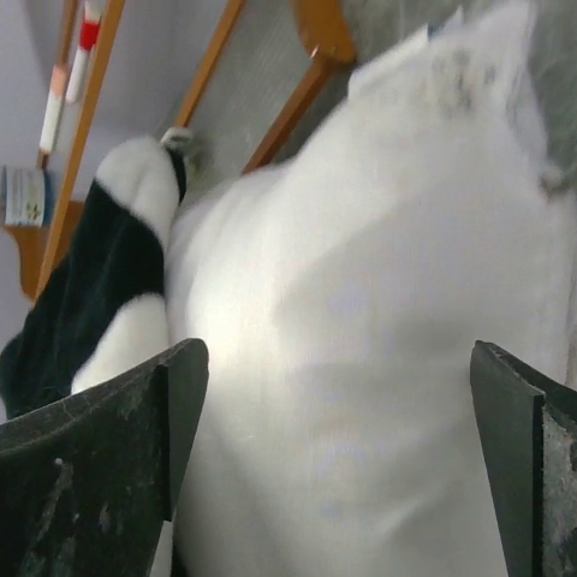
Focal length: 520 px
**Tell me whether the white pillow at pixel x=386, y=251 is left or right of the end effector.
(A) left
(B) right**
B

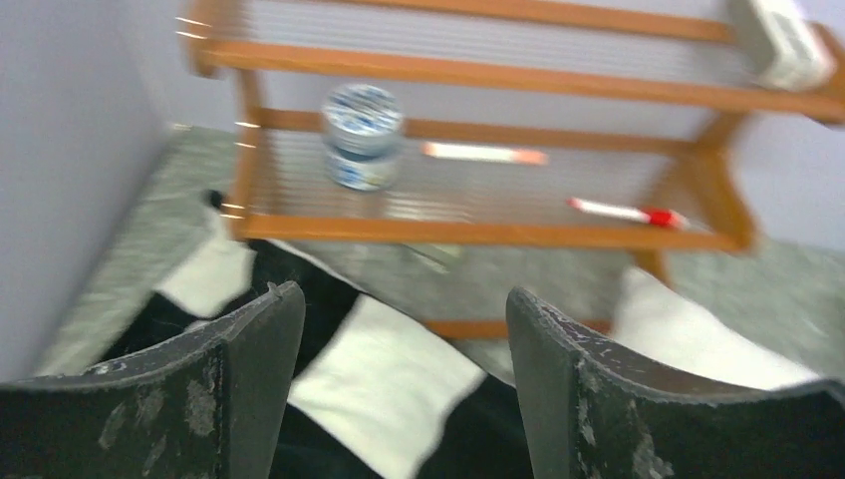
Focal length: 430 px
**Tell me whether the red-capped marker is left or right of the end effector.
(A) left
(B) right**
B

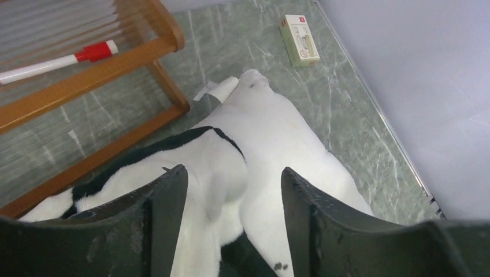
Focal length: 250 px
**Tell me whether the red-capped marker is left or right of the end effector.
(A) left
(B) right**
A

